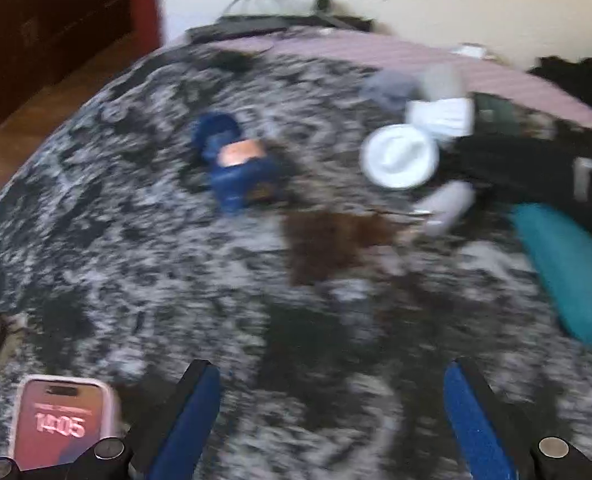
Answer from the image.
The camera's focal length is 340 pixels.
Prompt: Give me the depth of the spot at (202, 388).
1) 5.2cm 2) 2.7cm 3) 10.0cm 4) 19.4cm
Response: 3

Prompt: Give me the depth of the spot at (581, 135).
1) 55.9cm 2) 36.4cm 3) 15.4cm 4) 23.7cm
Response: 2

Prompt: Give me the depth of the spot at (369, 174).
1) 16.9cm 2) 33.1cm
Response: 2

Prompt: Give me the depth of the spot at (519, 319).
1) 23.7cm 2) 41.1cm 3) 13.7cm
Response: 1

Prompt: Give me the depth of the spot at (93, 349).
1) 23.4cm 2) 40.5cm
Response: 1

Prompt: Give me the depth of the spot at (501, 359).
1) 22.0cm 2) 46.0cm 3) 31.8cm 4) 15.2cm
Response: 1

